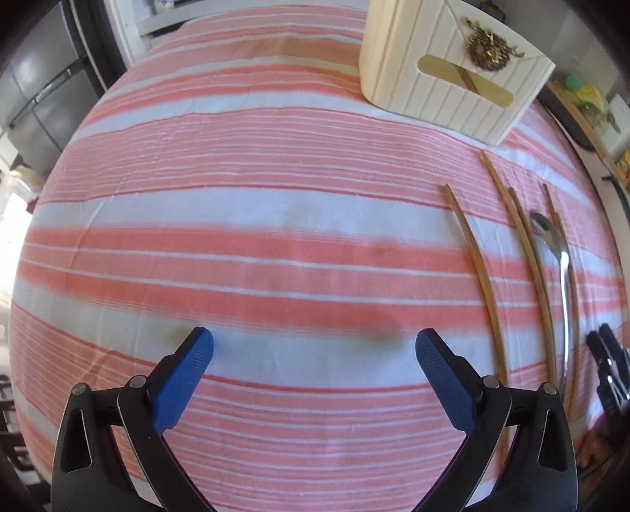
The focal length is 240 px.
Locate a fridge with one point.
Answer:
(43, 98)

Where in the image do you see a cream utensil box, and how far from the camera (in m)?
[449,75], 0.123 m

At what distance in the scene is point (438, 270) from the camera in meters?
0.126

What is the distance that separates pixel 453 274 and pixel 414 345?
0.049 m

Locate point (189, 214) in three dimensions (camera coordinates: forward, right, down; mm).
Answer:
(128, -72, -27)

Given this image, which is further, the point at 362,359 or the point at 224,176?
the point at 224,176

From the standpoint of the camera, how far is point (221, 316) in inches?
4.37

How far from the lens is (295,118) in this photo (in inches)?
6.23

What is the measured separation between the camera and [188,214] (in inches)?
5.04

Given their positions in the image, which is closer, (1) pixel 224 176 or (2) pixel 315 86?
(1) pixel 224 176

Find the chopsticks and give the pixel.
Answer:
[480,275]

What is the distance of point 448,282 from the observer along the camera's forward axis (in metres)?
0.124

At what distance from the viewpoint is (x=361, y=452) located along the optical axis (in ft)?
0.299

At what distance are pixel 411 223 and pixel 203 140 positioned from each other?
0.153m

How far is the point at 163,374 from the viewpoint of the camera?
0.221 ft

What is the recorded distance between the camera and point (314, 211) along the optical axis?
133 mm

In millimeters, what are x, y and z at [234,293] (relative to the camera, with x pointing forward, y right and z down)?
(115, -39, 16)

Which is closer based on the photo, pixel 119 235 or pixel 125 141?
pixel 119 235

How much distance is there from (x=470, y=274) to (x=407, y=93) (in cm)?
14.6

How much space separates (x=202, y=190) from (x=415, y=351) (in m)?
0.148
